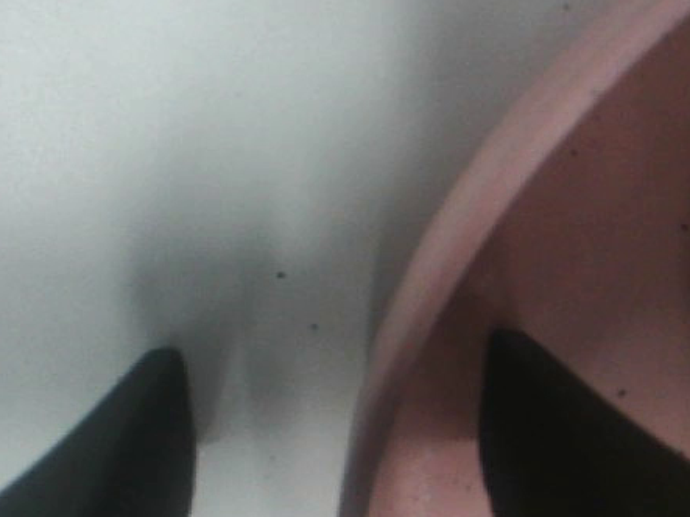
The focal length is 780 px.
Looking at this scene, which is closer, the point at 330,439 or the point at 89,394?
the point at 89,394

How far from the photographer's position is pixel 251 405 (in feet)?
0.420

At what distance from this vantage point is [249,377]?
12.6 cm

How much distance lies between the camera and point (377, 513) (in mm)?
124

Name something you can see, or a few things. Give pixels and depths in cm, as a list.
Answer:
- pink round plate (475,240): 10.7 cm

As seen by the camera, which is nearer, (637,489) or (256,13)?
(637,489)

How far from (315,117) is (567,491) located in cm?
5.9

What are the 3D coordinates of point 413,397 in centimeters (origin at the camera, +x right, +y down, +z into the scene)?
(1.0, 2.0, 11.5)

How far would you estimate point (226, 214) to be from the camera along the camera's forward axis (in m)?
0.116

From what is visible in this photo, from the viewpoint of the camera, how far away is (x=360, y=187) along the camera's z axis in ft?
0.383

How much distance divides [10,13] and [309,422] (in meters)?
0.077

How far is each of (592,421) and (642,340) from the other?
1.02 inches

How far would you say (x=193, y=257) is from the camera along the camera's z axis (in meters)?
0.118

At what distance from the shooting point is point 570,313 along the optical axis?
0.113 m

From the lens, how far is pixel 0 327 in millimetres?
118

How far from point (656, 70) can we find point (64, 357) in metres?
0.094

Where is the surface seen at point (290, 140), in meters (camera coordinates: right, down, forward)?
(-0.008, -0.017, 0.113)

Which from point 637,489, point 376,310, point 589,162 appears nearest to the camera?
point 637,489
